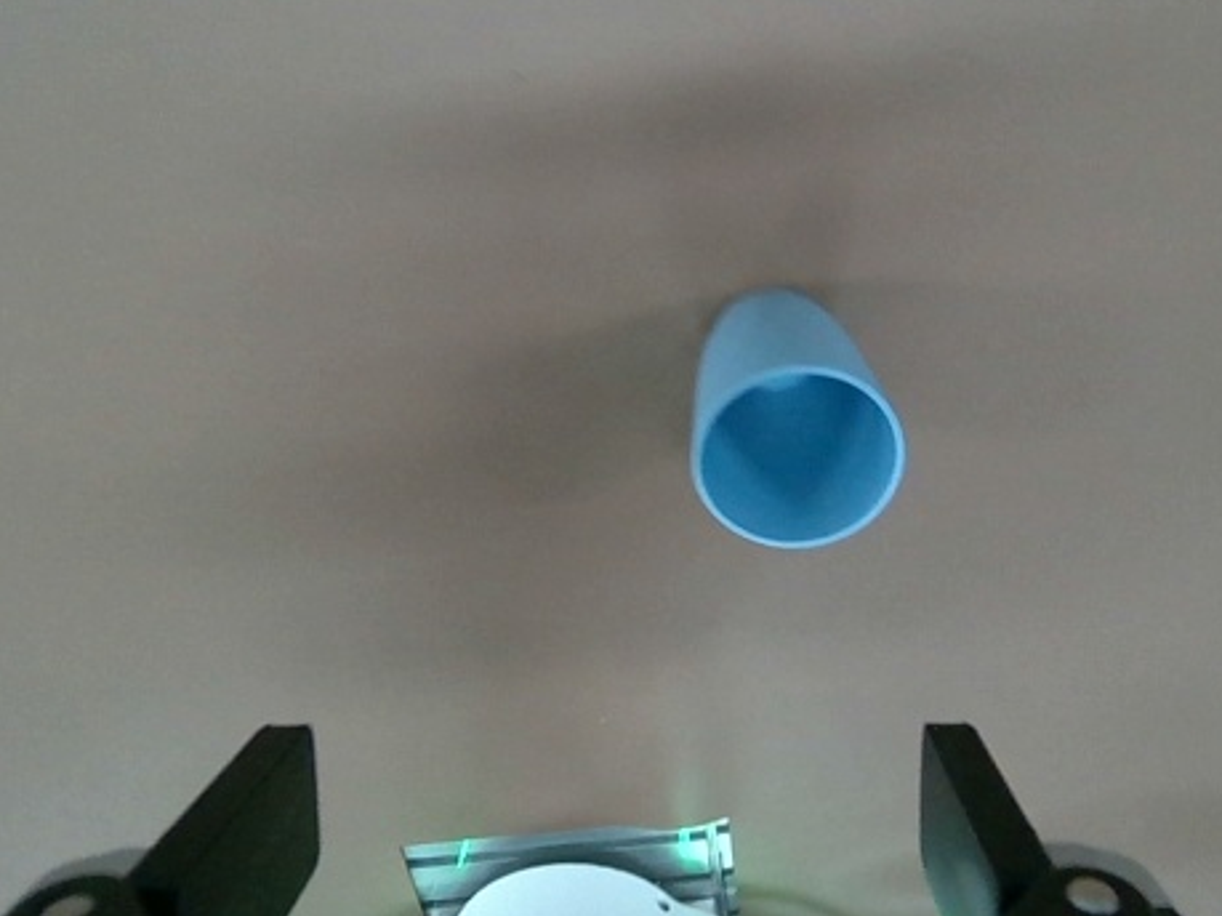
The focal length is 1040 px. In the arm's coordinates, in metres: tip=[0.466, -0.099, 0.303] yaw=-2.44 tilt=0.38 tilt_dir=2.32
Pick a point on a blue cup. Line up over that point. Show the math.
Blue cup: pixel (794, 424)
Where the gripper would land: (644, 178)
Offset right in the picture: about 0.062 m
Offset up in the picture: about -0.105 m
Picture right, in the arm's axes = (cos(yaw), sin(yaw)) = (cos(-2.44), sin(-2.44)) = (-0.764, -0.645)
Picture up, in the arm's axes = (-sin(yaw), cos(yaw)) = (0.645, -0.764)
Move = offset right * picture right + offset up * picture up = 0.062 * (-0.764, -0.645) + (-0.105) * (0.645, -0.764) = (-0.115, 0.040) m
Goal = tip + move = (0.466, -0.099) + (-0.115, 0.040) = (0.351, -0.059) m
Distance to move = sqrt((-0.115)^2 + 0.040^2) = 0.122 m
Lined up before moving (within 0.02 m)? 0.122 >= 0.02, so no
